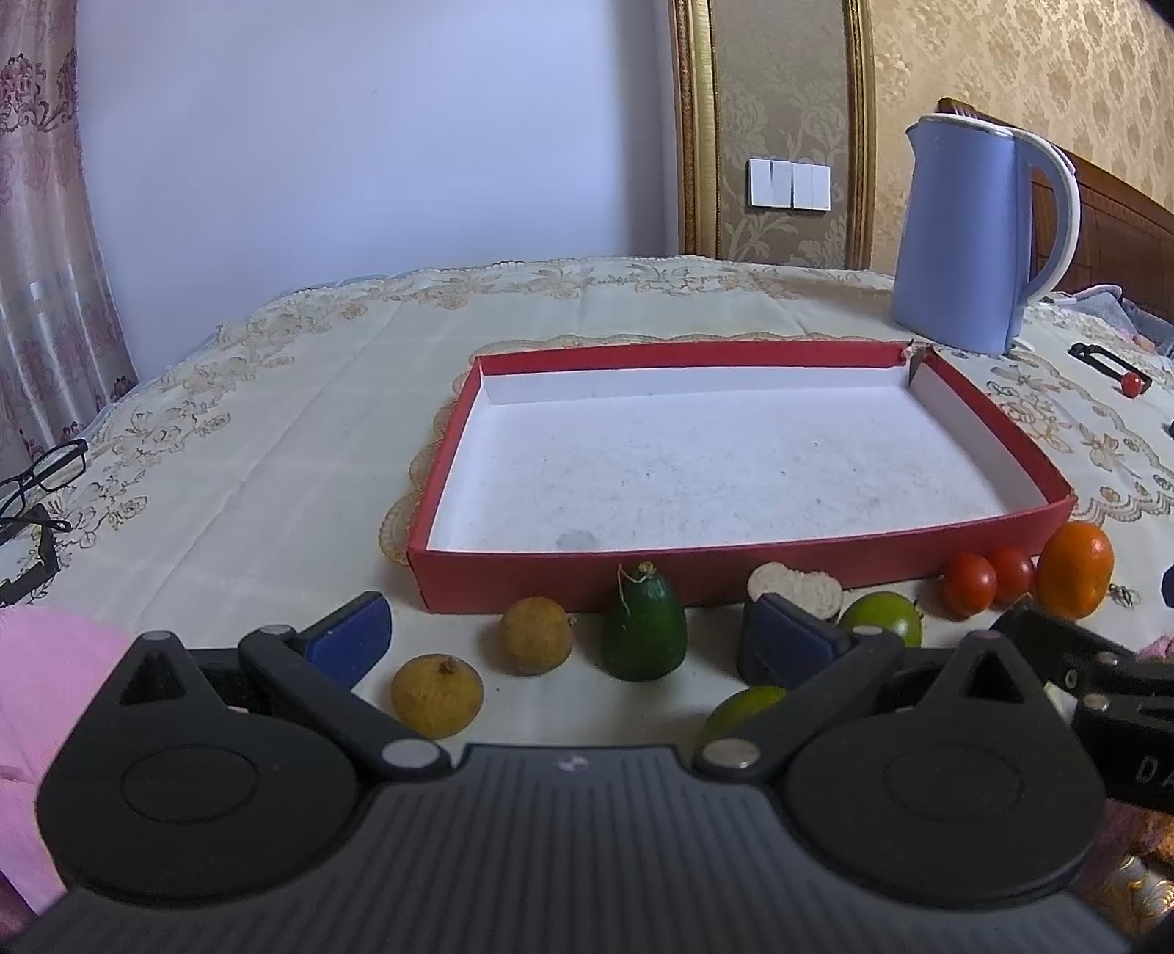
**Question:** Does nudging the blue kettle on its left side, as the camera sees it, move it closer or farther, relative to the green fruit @ (646, 637)?
**Answer:** farther

**Question:** Suppose a cable pulls the green fruit @ (646, 637) and the blue kettle toward the lens at the same speed. Does the green fruit @ (646, 637) arrive first?
**Answer:** yes

**Question:** If the robot pushed the blue kettle sideways toward the green fruit @ (646, 637), would it push to the right or left, as seen by the camera?
**Answer:** left

**Question:** Under the rule 'ignore the blue kettle unless it is the nearer of it and the green fruit @ (646, 637) to the lens', is the blue kettle ignored?
**Answer:** yes

